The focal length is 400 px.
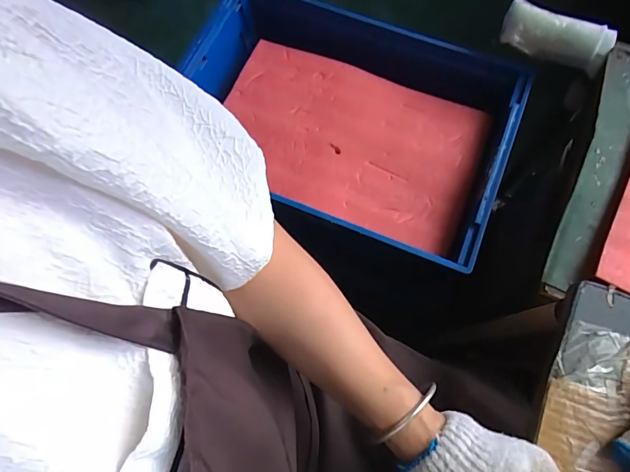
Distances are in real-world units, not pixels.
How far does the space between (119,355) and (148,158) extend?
8.5 cm

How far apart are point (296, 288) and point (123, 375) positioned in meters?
0.136

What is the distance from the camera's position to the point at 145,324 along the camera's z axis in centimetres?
18.5

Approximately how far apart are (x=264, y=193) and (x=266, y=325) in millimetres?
103

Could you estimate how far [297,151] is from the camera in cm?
67.3

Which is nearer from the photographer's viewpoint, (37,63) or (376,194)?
(37,63)

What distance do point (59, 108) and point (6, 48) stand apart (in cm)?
2.3

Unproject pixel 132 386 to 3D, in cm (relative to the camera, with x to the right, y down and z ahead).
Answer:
(-7.8, 6.5, 18.7)

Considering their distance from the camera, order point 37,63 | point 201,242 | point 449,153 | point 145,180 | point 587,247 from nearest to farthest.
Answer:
point 37,63 → point 145,180 → point 201,242 → point 587,247 → point 449,153

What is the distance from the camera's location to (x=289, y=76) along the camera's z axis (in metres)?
0.713

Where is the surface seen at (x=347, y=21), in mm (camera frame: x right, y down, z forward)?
(55, -351, 654)

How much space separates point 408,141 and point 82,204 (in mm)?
554

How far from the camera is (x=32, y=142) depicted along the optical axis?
149 mm

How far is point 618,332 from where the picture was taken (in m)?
0.309

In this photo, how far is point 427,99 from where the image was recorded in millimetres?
685

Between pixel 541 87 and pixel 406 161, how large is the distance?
0.832 ft

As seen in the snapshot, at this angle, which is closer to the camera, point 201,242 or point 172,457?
point 172,457

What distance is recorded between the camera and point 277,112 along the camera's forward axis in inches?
28.02

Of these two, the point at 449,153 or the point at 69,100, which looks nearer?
the point at 69,100

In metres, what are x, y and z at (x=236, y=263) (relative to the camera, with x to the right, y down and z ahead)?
(-0.044, 0.016, 0.241)

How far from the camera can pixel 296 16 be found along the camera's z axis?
70.0 centimetres

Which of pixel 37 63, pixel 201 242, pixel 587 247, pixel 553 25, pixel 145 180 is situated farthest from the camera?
pixel 553 25

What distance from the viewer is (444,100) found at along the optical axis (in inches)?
26.86
